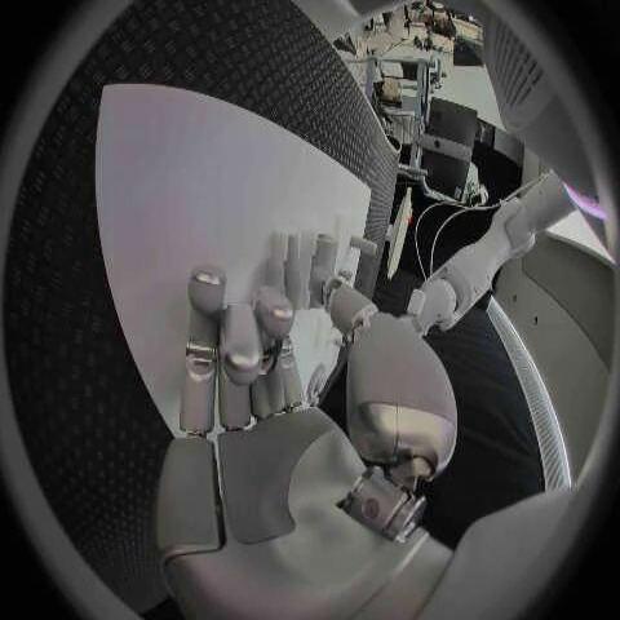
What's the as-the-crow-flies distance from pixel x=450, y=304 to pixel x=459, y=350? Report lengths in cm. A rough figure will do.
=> About 138 cm.
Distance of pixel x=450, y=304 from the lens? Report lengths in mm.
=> Close to 306 mm.
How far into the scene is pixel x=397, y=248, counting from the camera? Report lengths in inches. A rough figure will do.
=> That's 47 in.
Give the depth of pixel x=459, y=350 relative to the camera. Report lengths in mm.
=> It's 1165 mm away.
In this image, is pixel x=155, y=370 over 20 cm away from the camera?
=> No.
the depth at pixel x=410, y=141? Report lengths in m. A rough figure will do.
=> Estimated at 1.18 m.
